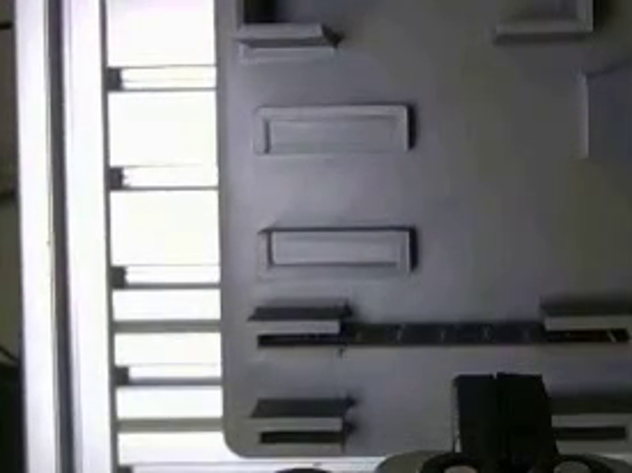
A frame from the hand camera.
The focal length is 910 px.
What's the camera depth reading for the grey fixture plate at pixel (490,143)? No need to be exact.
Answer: 13 inches.
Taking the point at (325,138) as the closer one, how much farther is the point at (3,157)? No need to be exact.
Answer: 35 inches.
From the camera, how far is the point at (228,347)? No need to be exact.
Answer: 14 inches.
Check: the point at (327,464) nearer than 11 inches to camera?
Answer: No.
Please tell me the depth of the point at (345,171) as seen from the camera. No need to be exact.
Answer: 14 inches.
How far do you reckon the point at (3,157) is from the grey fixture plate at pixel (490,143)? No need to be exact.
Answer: 39 inches.
